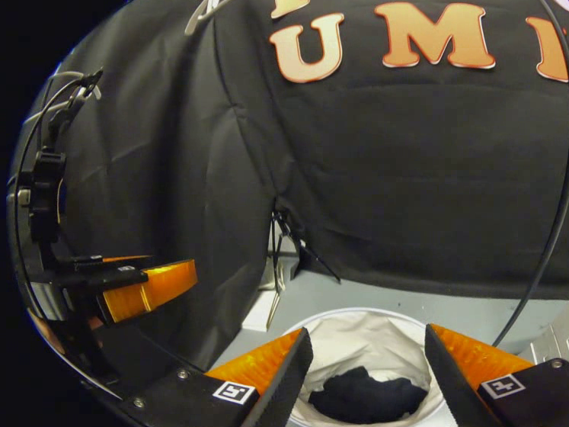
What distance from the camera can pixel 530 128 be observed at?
0.39 meters

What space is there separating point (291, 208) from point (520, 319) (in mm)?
1160

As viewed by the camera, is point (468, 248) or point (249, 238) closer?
point (468, 248)

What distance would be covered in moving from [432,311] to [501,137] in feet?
2.78

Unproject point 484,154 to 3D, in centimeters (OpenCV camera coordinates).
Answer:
(58.0, -21.6, 53.1)

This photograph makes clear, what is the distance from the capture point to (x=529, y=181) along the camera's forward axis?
1.529ft

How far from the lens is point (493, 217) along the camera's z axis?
0.59m

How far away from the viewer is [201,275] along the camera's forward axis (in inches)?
42.82

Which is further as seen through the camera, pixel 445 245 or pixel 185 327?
pixel 185 327

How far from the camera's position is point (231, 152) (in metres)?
1.01

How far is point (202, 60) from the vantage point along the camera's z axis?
0.88 metres

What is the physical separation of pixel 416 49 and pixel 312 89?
38.7 centimetres

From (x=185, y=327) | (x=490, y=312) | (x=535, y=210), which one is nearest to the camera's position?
(x=535, y=210)

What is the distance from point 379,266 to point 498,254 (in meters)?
0.51

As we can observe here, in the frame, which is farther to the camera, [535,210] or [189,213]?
[189,213]

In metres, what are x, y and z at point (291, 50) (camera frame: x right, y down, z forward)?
(-0.037, -0.697, 0.747)

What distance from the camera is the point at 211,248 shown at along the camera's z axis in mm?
1078

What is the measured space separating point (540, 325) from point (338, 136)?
1240 mm

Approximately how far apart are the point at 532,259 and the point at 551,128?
1.927 ft

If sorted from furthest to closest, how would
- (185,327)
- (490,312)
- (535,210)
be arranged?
(185,327) → (490,312) → (535,210)

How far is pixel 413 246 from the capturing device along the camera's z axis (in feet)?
2.73

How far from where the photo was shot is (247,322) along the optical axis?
1.12 meters

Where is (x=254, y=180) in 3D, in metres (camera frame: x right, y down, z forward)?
(-0.140, -0.162, 1.068)
